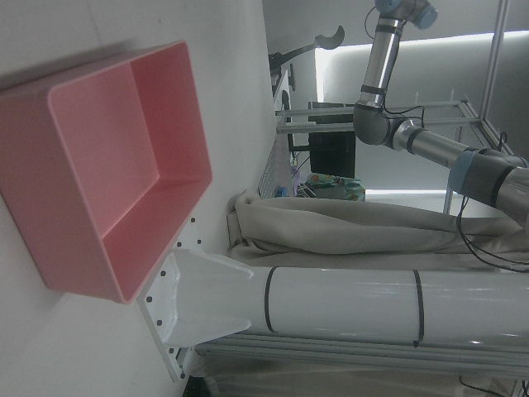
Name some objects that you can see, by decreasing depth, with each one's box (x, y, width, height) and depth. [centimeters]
1. beige cloth: [205, 194, 324, 203], 104.2 cm
2. pink plastic box: [0, 42, 212, 261], 54.4 cm

